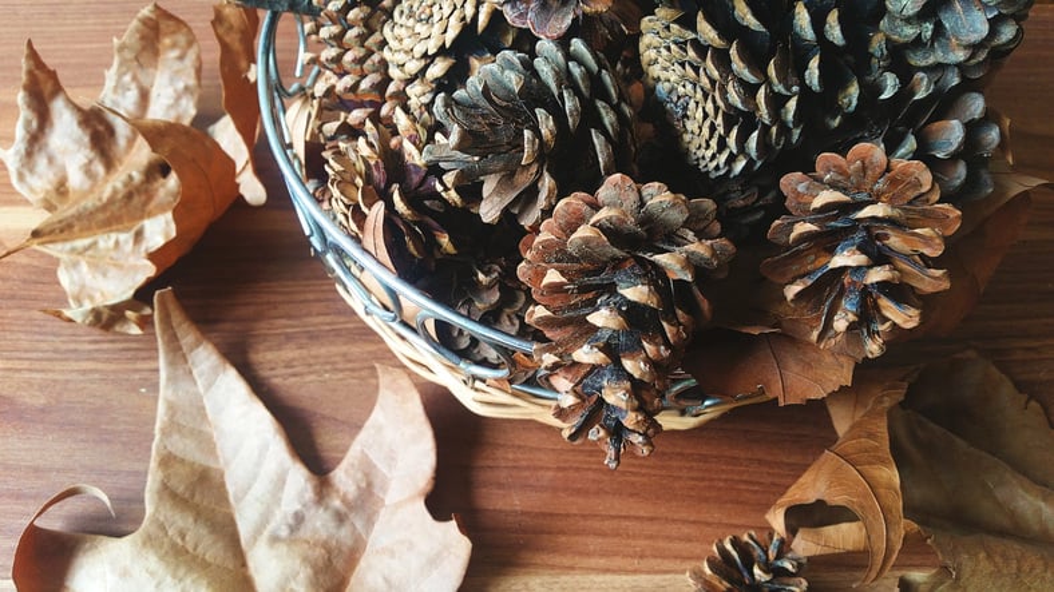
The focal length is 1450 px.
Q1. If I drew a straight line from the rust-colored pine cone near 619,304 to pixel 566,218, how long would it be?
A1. 1.2 inches

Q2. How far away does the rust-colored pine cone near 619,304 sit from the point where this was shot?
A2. 16.6 inches

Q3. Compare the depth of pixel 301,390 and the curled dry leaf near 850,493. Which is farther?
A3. pixel 301,390

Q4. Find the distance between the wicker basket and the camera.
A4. 18.7 inches

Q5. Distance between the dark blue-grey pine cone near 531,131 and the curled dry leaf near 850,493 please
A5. 6.6 inches

